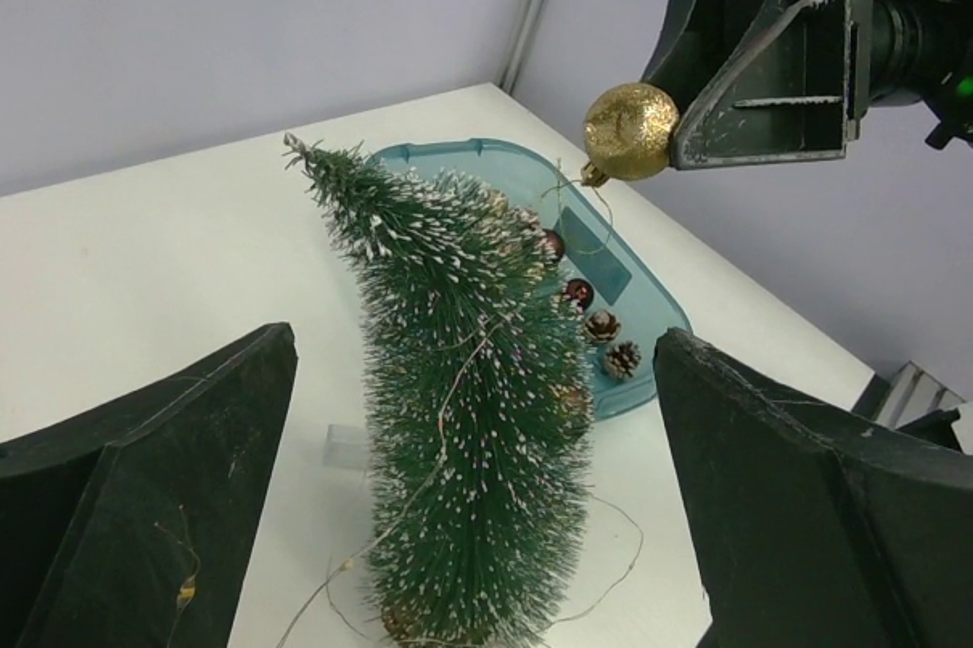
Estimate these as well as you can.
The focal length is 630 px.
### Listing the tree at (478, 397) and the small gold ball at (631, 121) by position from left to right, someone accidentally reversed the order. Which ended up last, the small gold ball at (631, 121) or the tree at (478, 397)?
the tree

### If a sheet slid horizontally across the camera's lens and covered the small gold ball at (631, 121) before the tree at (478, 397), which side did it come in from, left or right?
right

